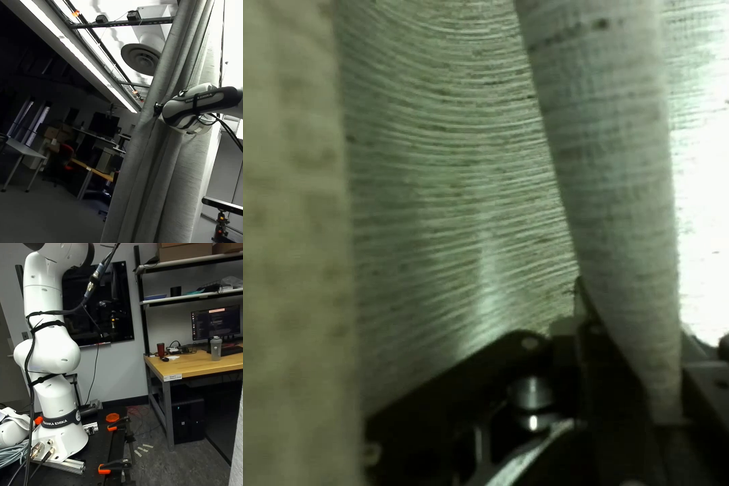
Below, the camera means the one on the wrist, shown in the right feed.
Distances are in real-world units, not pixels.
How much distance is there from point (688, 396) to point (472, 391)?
0.044m

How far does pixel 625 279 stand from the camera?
0.104 meters

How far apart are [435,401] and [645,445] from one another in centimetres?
4.1

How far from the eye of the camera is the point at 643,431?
8.3 cm

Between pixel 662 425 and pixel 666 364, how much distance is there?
0.018 m

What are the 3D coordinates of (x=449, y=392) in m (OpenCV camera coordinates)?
(-0.007, 0.031, 0.102)

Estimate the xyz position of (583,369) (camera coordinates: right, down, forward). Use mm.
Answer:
(20, 27, 102)

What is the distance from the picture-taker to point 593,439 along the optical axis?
8.0cm

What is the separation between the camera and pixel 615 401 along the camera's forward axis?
0.300 feet

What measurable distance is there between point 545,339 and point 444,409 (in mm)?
36

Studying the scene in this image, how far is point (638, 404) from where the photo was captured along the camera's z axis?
0.091 metres

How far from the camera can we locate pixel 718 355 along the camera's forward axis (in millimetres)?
119

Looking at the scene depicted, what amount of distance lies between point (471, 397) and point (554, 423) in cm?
3.3

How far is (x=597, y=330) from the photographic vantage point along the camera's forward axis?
118 mm

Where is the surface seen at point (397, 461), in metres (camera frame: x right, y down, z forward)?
(-0.015, 0.037, 0.085)

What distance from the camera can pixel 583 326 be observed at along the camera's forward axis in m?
0.121

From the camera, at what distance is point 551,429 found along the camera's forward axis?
0.405 ft
